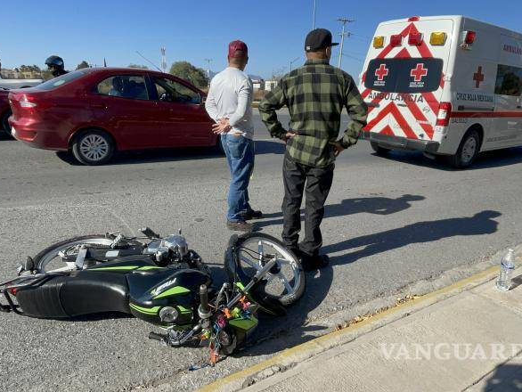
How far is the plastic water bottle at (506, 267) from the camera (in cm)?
329.9
